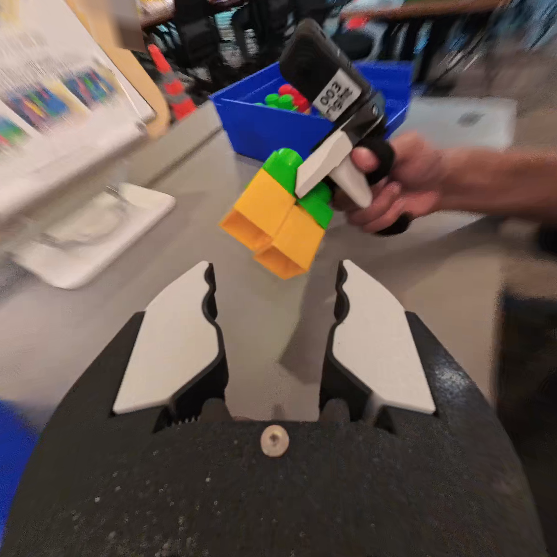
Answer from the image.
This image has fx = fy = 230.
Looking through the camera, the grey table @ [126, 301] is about thirty-one centimetres away.
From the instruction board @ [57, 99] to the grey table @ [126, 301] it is twenty-four centimetres.
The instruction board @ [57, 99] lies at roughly twenty-seven centimetres from the camera.
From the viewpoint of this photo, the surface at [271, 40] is two hundred eighty-six centimetres away.
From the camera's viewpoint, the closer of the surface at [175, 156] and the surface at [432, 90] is the surface at [175, 156].
